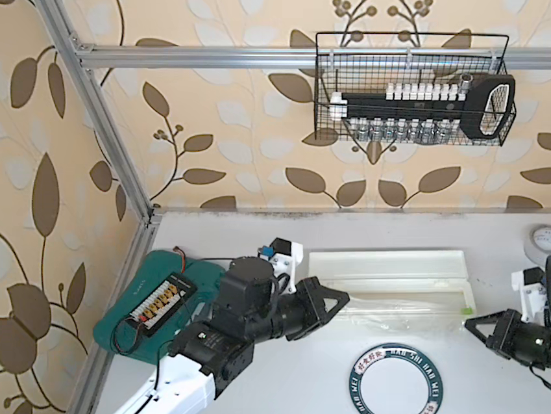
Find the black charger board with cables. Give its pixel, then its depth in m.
(152, 312), 0.962 m
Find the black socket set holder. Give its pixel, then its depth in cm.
(479, 108), 85.8 cm
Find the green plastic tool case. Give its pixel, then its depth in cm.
(115, 332), 93.7 cm
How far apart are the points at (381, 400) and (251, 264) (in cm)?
44.3
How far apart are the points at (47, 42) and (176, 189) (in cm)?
41.8
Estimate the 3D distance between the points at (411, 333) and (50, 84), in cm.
80.9
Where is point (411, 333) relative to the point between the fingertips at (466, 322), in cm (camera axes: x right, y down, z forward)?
-8.8, 2.3, 2.1
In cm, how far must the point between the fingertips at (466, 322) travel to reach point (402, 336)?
10.9
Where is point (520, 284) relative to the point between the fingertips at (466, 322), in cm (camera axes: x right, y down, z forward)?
7.0, -6.5, -5.4
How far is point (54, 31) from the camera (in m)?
0.881
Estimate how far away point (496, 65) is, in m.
0.925
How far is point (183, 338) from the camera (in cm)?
56.9
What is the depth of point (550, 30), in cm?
90.5
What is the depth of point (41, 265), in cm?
86.8
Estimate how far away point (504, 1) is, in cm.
86.9
